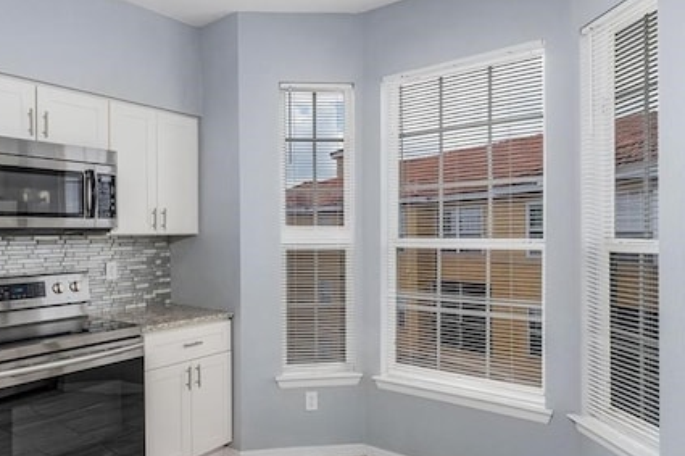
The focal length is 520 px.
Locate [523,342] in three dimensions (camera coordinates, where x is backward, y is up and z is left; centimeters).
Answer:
(-272, -59, -92)

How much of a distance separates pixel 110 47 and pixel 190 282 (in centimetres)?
149

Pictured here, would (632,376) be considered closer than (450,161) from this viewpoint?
Yes

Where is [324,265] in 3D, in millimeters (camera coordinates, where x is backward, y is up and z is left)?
(-3208, -232, 118)

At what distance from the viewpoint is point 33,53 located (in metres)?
2.48

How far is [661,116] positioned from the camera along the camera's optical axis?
6.58ft

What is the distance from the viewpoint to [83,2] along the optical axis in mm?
2712

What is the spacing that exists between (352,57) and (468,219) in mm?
1227

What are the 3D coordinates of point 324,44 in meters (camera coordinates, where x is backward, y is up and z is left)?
(-3.17, 1.12, 0.12)

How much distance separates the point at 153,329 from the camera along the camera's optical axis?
2.65 meters

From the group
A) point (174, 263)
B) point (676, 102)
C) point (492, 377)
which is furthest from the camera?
point (174, 263)

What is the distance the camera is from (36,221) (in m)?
2.39

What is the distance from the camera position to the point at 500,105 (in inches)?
109

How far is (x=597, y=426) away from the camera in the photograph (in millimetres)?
2341

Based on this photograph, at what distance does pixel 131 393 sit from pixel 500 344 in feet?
6.29

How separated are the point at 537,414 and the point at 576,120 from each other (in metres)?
1.43

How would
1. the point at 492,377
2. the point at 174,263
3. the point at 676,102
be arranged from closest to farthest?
the point at 676,102
the point at 492,377
the point at 174,263

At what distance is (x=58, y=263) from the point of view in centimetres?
281

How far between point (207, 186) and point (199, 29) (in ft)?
3.39

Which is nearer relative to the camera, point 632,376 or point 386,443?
point 632,376

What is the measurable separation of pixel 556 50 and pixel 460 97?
1.74 ft

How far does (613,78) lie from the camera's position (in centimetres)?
236

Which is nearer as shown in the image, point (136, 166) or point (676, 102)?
point (676, 102)
